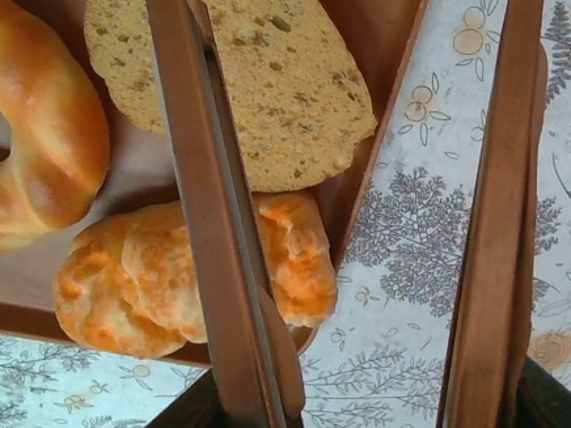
Input: If the two vertical halves of the frame changed places, would the doughnut be found to the left of the centre line?
A) yes
B) no
Output: B)
Input: Suppose a robot must pull the doughnut, not push it, so it lines up with the image centre. Which side of the doughnut should the gripper hold, right or left?
A) left
B) right
Output: B)
